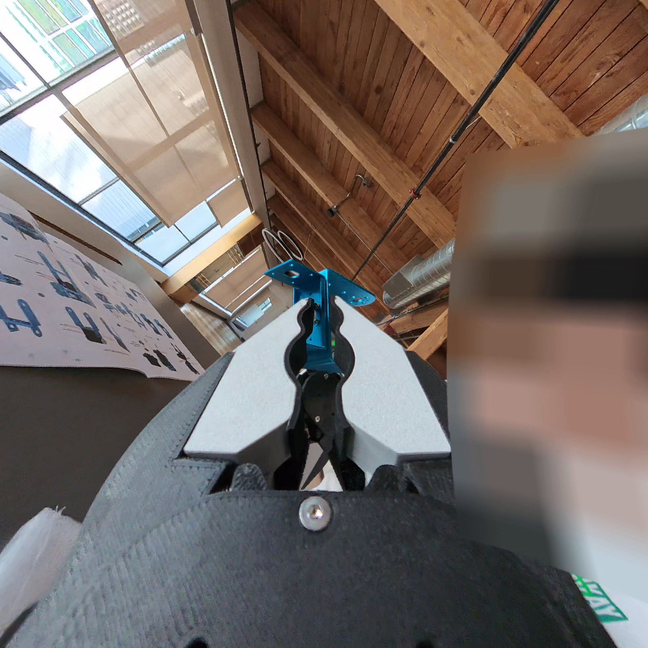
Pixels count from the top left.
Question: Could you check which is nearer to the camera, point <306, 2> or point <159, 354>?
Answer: point <159, 354>

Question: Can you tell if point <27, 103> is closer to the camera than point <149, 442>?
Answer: no

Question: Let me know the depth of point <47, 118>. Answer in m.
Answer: 2.83 m

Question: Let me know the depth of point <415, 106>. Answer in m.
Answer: 2.41 m

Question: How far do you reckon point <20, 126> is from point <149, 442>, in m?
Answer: 4.50 m

